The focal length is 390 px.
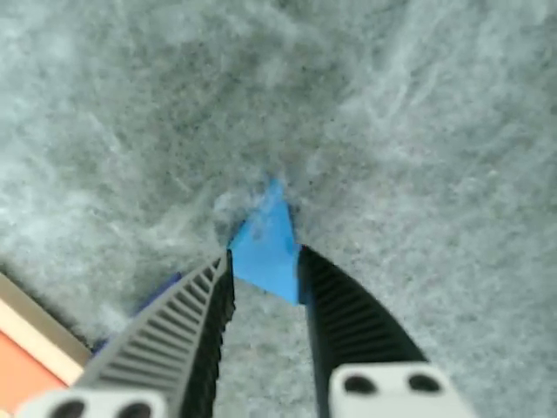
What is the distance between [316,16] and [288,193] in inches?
1.87

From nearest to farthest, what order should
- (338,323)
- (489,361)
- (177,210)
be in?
(338,323), (177,210), (489,361)

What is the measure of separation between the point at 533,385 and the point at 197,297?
0.446 feet

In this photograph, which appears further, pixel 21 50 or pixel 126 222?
pixel 126 222

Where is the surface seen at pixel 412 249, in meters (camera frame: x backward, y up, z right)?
(-0.125, -0.012, 0.043)

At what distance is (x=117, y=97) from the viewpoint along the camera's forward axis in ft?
0.346

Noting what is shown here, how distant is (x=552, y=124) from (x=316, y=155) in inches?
2.49

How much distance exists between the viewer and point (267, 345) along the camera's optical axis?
0.146 meters

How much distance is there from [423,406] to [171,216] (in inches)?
3.36

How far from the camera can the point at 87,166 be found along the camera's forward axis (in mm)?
115

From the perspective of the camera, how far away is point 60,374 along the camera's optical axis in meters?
0.140

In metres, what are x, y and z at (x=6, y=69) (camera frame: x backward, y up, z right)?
(-0.103, 0.038, -0.071)

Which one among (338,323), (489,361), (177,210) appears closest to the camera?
(338,323)

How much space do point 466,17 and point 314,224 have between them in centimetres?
6.6

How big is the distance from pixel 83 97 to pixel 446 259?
0.117 metres

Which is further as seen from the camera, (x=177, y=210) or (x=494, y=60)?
(x=177, y=210)

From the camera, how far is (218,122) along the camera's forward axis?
4.25 inches

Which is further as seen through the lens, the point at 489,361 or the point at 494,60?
the point at 489,361

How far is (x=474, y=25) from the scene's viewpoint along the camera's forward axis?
95 mm

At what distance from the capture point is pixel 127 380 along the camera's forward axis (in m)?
0.078

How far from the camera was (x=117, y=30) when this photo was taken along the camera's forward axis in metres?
0.098

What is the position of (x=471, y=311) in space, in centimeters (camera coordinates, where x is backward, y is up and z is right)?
(-13.5, -3.4, 6.6)

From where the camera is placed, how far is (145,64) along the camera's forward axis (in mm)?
101
